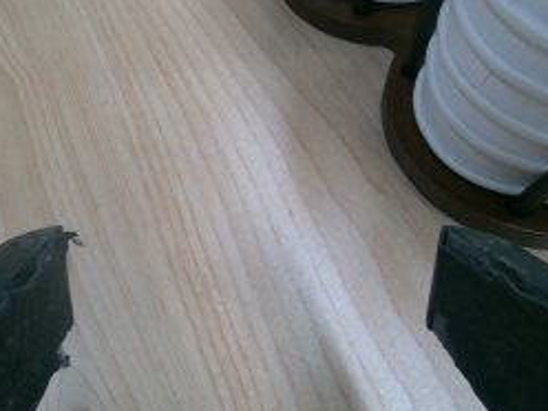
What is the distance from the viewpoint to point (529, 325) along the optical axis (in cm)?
7.3

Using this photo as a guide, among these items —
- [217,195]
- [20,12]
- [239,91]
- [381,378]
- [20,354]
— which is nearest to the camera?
[20,354]

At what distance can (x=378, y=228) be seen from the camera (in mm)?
177

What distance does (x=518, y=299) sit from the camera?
0.246 ft

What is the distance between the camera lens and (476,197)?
16.9 cm

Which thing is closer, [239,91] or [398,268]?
[398,268]

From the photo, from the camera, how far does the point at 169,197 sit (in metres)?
0.184

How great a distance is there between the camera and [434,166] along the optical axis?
175 millimetres

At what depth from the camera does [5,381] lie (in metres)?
0.064

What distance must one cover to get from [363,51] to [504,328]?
6.30 inches

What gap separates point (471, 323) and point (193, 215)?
4.53 inches

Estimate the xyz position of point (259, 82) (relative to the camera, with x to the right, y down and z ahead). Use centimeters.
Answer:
(-0.7, -5.2, 20.8)

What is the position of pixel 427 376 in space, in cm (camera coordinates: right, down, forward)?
(4.7, 5.4, 15.5)

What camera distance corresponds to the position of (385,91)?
194mm

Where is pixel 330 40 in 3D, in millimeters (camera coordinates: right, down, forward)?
(24, -72, 218)

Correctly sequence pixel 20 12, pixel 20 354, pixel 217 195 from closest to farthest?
pixel 20 354 < pixel 217 195 < pixel 20 12

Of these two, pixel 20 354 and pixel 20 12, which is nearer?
pixel 20 354

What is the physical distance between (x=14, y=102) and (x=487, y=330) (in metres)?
0.208

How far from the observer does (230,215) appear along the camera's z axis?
0.180 meters

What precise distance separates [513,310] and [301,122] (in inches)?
5.30

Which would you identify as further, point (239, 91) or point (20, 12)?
point (20, 12)

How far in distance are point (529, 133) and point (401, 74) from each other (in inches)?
2.58

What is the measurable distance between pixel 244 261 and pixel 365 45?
4.35 inches
